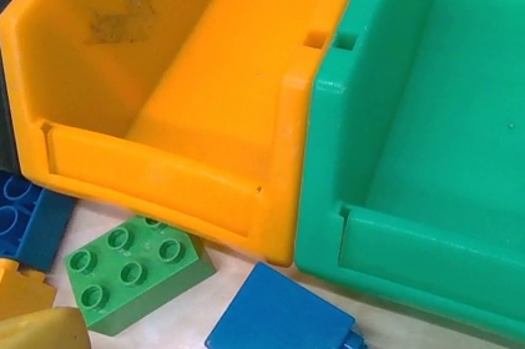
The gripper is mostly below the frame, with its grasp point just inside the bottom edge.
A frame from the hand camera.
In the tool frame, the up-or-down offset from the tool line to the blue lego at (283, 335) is 4.7 centimetres down.
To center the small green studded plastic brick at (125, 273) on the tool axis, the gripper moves 7.6 centimetres to the left and 5.0 centimetres down.
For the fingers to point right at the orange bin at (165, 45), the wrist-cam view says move up.
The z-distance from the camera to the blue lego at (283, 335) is 15.3 centimetres.
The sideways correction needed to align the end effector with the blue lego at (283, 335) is 1.4 centimetres to the left.
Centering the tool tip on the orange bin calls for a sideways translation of 8.2 centimetres to the left.
